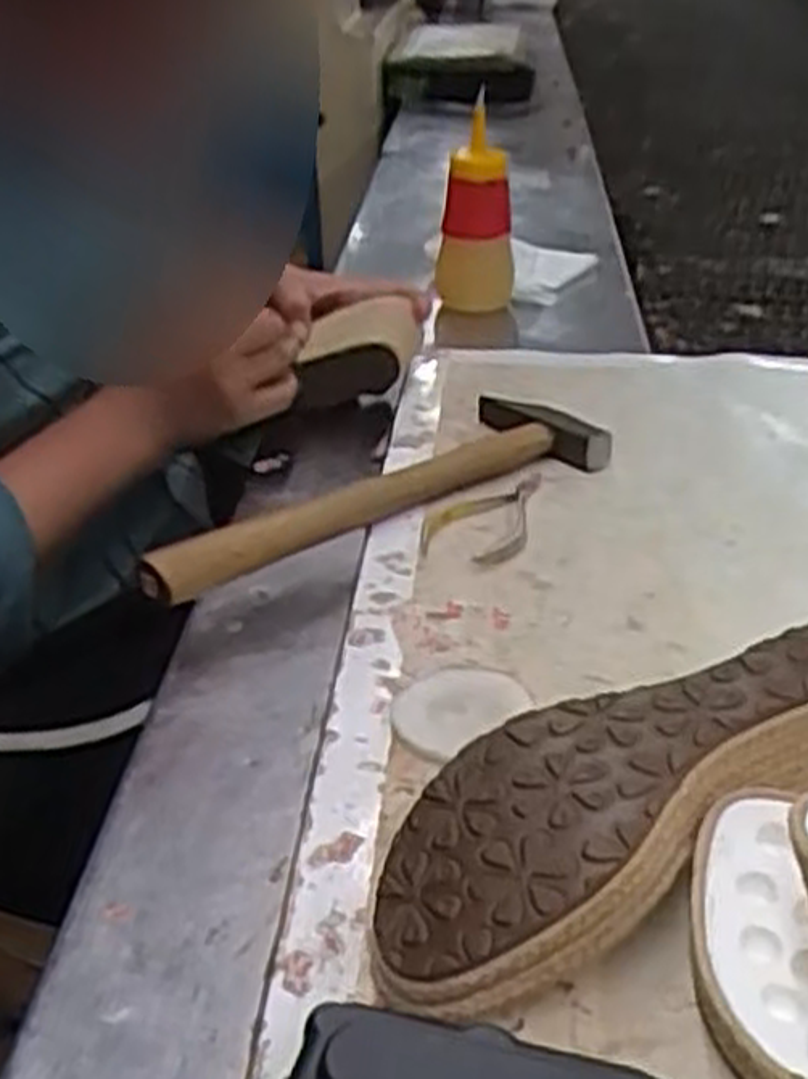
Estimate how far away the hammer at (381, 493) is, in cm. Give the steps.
Opposite edges: (140, 577), (604, 428)
True size across the line of sight ≈ 26.2 cm
Size in the image = √((604 - 140)² + (577 - 428)²) = 487 px
Focal length ≈ 1240 px
Distance from the camera = focal length × true size / size in the image = 1240 × 26.2 / 487 = 66.7 cm
